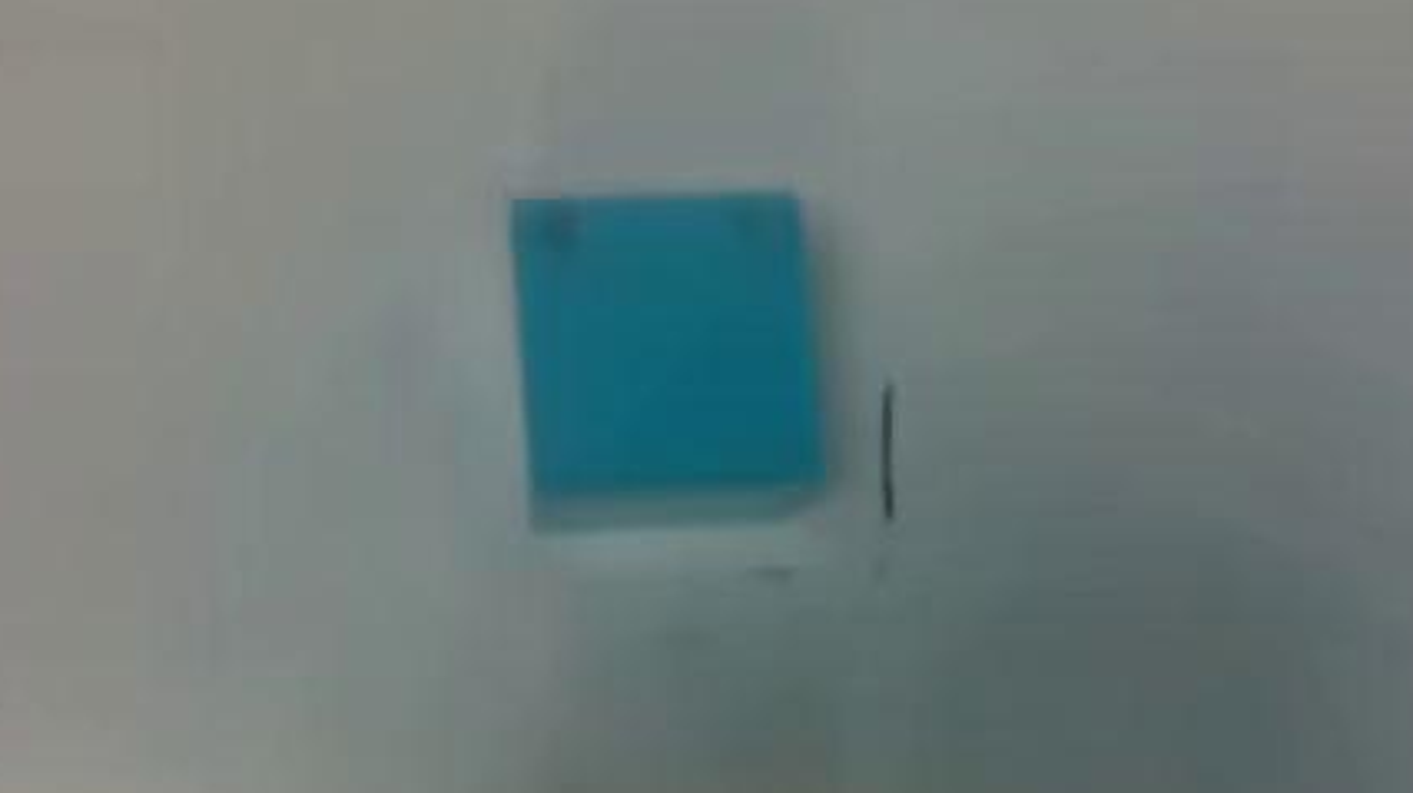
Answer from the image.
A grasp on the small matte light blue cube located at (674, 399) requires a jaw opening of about 0.039 meters.
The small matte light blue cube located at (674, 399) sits 0.266 meters from the camera.
